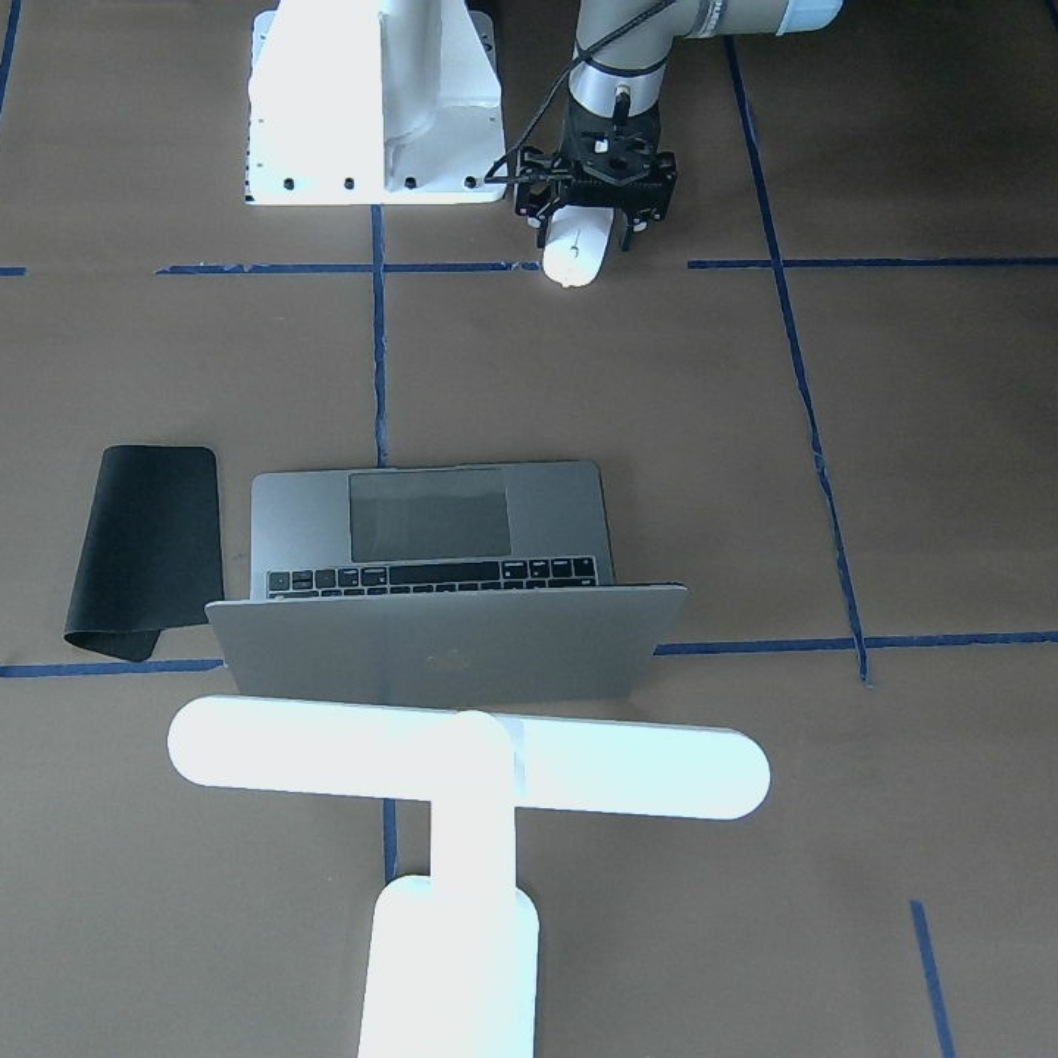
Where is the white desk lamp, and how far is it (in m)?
(453, 958), 0.422 m
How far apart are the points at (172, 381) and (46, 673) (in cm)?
28.7
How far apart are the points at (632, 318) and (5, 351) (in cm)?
59.1
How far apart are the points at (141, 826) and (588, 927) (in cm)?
34.7
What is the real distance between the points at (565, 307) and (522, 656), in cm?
41.4
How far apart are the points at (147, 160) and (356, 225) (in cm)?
23.0
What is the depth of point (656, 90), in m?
0.814
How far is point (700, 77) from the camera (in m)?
1.124
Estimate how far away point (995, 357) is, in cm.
98.9
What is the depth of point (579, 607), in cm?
65.1
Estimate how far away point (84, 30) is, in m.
1.117
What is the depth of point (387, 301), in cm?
97.6
